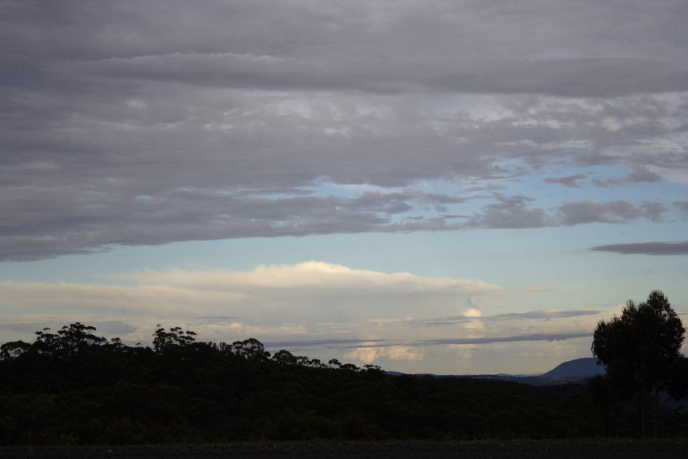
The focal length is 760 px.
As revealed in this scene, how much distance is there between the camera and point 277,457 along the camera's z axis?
18.5 meters

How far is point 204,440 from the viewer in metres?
23.3

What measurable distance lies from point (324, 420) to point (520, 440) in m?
7.00

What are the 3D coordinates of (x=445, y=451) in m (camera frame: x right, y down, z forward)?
(2.64, 5.77, 19.64)

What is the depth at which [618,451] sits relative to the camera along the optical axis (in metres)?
19.4

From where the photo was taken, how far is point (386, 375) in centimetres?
5588

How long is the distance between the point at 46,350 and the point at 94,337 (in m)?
5.50

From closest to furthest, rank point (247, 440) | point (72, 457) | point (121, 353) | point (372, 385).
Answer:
point (72, 457)
point (247, 440)
point (372, 385)
point (121, 353)

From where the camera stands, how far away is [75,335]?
56.1 m

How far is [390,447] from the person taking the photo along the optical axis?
20406 millimetres

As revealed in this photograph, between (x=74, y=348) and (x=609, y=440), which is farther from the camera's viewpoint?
(x=74, y=348)

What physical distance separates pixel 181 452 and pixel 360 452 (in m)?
4.57

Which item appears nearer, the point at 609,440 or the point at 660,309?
the point at 609,440

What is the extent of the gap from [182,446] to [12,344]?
1430 inches

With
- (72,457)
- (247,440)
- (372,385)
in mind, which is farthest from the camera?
(372,385)

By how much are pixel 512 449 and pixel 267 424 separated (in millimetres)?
13403

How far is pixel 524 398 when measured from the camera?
177ft

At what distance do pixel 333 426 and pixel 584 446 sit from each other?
28.4 feet

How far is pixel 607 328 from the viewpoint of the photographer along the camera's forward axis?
28.1 metres

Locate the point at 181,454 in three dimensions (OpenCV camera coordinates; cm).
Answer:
(-408, 564, 1903)

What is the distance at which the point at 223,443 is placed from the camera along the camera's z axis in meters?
21.3

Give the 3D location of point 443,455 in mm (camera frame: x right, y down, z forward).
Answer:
(2487, 5646, 18922)

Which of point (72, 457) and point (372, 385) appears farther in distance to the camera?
point (372, 385)
